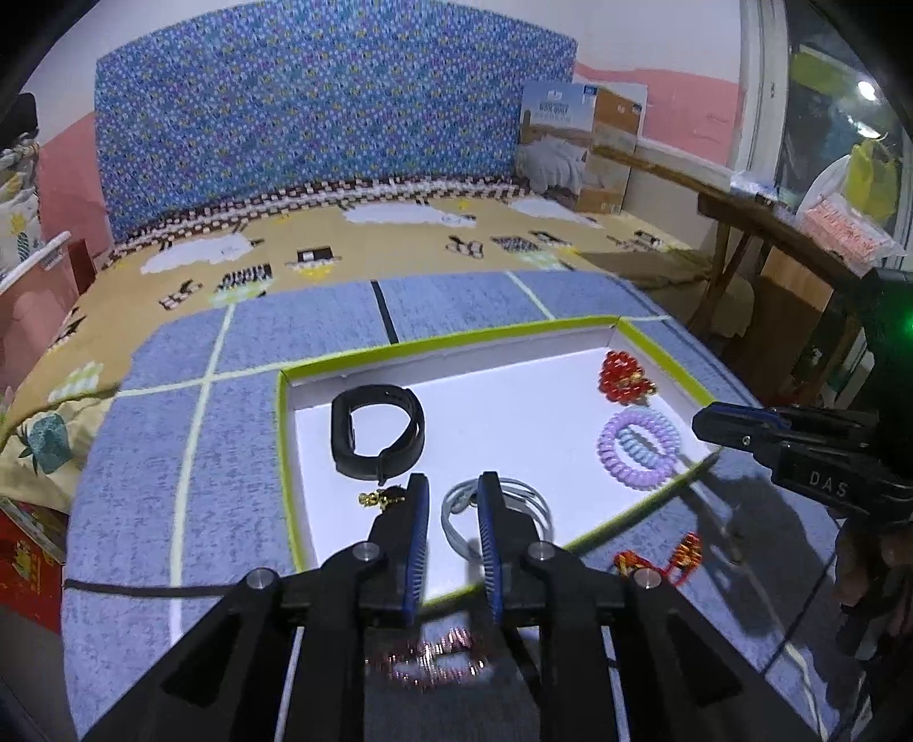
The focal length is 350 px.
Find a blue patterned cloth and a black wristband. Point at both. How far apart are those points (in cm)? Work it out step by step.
Blue patterned cloth: at (375, 117), depth ≈ 95.4 cm
Black wristband: at (404, 452), depth ≈ 18.0 cm
Difference in the image plane ≈ 104.8 cm
Depth difference = 95.4 - 18.0 = 77.4 cm
Distance = sqrt(difference in the image plane^2 + depth difference^2) = sqrt(104.8^2 + 77.4^2) = 130.3 cm
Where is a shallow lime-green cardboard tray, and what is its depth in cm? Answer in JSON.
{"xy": [353, 359], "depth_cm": 21.3}
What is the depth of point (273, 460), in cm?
18.4
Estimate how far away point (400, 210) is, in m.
0.88
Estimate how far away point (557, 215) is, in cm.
99.9
